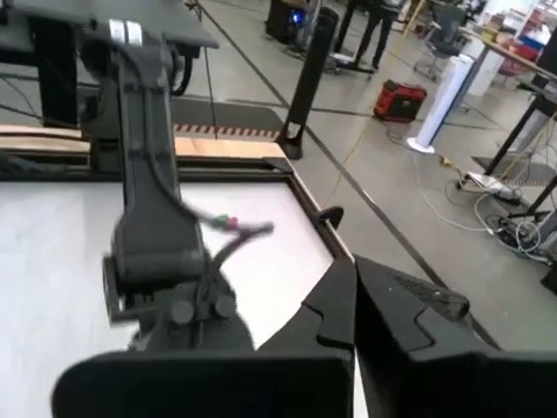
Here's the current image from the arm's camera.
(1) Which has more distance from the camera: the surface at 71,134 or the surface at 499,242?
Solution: the surface at 499,242
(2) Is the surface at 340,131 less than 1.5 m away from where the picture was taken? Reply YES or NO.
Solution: NO
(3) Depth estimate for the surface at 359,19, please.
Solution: 5.19 m
